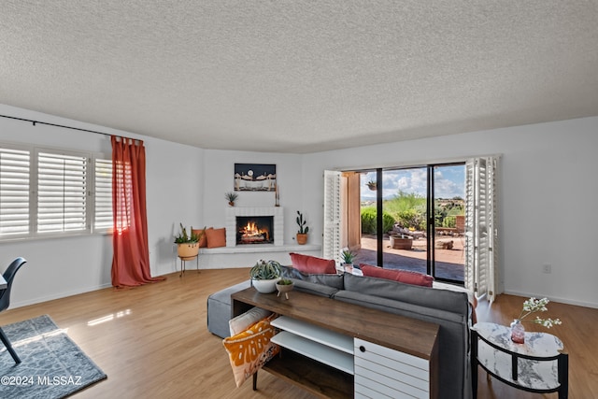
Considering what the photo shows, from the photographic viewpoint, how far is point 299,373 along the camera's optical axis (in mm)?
1837

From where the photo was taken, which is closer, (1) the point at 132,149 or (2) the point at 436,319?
(2) the point at 436,319

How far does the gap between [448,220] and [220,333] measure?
3995 millimetres

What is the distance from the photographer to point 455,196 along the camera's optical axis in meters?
4.58

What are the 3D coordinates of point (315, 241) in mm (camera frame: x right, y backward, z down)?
(356, -5945, 917)

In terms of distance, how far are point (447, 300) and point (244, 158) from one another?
15.9ft

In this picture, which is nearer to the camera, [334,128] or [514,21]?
[514,21]

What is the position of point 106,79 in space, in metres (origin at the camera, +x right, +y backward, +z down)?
(-1.75, -2.48, -1.09)

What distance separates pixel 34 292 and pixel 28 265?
14.0 inches

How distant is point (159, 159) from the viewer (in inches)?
190

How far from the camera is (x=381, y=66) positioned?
7.28 feet

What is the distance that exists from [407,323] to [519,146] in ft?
12.2

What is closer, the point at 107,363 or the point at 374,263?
the point at 107,363

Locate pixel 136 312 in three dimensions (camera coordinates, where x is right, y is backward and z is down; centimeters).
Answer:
(-193, -324, 134)

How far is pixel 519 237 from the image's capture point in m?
3.88

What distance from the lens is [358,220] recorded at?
6074 mm

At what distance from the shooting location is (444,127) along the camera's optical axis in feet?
13.0

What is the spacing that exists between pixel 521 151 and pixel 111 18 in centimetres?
484

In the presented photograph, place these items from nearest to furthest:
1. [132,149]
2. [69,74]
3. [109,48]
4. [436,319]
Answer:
[436,319] → [109,48] → [69,74] → [132,149]

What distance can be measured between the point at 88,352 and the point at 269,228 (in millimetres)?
3866

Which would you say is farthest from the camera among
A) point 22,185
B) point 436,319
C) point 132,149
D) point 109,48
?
point 132,149

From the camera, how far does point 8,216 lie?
129 inches

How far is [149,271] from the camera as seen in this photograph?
14.8ft
